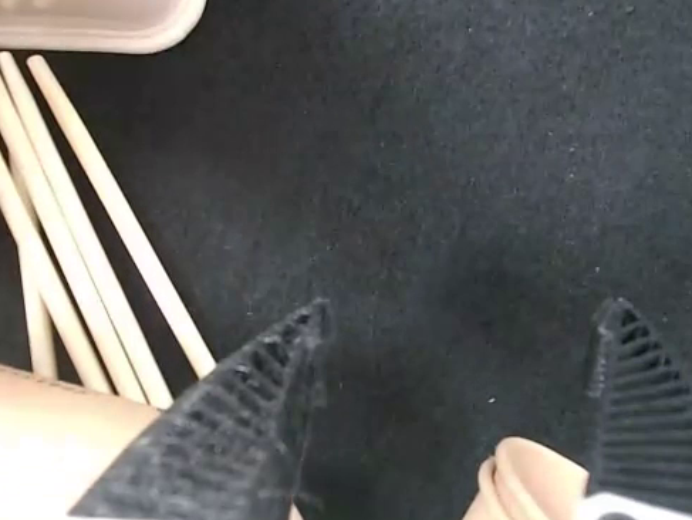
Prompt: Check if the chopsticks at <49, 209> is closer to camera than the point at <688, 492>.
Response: No

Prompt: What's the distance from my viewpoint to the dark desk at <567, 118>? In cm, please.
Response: 17.5 centimetres

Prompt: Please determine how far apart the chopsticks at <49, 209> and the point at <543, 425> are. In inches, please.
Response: 5.7 inches

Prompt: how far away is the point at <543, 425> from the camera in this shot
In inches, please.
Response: 6.9 inches

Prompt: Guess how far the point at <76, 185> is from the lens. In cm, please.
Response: 18.0 centimetres

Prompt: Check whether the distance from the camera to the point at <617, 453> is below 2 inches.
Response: No

